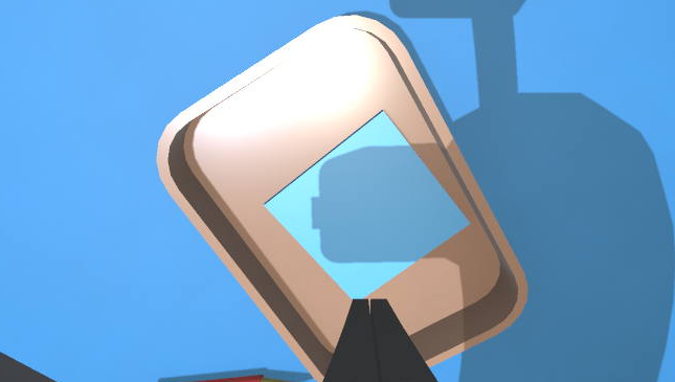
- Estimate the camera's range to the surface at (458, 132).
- ~0.206 metres
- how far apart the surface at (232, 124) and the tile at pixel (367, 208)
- ~0.072 metres
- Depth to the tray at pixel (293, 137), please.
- ~0.201 metres
